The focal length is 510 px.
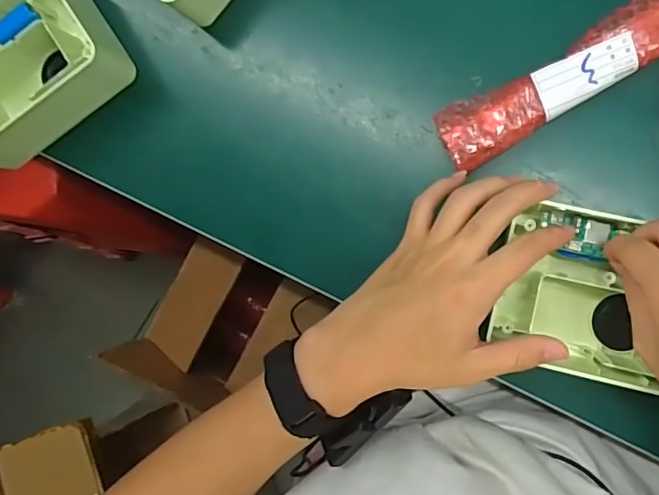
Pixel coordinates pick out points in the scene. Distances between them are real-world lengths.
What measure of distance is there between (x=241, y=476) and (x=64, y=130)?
30.1 cm

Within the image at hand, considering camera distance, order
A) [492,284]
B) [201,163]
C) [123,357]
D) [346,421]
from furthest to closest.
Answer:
[123,357]
[201,163]
[346,421]
[492,284]

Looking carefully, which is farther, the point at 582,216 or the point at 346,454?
the point at 346,454

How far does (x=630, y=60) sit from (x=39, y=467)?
741 mm

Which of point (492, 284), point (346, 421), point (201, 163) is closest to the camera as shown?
point (492, 284)

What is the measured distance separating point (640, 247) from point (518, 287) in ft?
0.35

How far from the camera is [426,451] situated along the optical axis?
36.7 centimetres

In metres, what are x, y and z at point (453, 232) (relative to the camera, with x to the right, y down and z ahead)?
(0.079, -0.009, 0.307)

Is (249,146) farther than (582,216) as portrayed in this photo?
Yes

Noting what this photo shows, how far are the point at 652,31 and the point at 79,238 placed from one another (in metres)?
1.00

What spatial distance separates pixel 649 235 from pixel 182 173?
340 millimetres

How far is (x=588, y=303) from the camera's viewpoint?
1.137 feet

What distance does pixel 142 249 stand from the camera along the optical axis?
1.22 metres

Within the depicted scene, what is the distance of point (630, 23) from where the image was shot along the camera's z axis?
309 mm

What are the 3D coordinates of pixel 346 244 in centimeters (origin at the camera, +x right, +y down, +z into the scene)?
(1.9, -0.4, 44.3)

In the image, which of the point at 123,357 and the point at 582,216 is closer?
the point at 582,216

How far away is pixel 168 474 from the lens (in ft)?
1.20

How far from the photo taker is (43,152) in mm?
458

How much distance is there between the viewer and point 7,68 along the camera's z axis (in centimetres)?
44.1

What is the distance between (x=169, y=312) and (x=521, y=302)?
674 mm

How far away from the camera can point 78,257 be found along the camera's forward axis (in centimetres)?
110.0

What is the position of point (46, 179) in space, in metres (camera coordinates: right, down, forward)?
(-0.379, -0.097, 0.790)

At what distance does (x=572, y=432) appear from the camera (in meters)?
0.43
